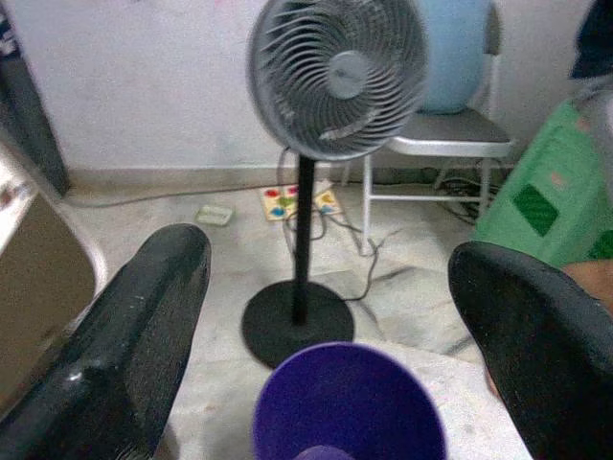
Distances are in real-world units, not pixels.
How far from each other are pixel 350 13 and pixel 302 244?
0.45m

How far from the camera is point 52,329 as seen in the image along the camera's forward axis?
305mm

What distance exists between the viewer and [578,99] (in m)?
0.83

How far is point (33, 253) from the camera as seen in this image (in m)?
0.31

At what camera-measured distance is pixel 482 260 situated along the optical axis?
8.9cm

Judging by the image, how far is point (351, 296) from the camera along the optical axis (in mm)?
1094

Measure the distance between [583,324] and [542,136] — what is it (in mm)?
1073

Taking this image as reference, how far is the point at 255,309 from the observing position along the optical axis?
1.01 m

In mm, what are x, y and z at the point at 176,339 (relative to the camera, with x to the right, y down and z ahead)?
(-26, 21, 77)

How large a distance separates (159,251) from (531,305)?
7.3 centimetres

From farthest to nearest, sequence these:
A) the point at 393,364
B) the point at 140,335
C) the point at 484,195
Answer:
the point at 484,195
the point at 393,364
the point at 140,335

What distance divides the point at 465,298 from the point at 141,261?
0.08 meters

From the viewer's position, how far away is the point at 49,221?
13.42 inches

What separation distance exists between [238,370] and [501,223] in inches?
31.29

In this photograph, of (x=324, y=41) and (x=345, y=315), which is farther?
(x=345, y=315)

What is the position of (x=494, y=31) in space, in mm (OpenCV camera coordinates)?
(559, -605, 1159)

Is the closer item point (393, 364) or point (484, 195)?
point (393, 364)

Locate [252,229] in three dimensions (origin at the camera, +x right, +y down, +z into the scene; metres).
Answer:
(-0.184, -0.009, 1.272)

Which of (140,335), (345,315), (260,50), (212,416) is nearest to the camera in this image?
(140,335)

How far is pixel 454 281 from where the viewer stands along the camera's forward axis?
10.3 cm

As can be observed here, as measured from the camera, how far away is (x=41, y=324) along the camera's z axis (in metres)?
0.30

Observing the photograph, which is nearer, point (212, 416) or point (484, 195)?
point (212, 416)
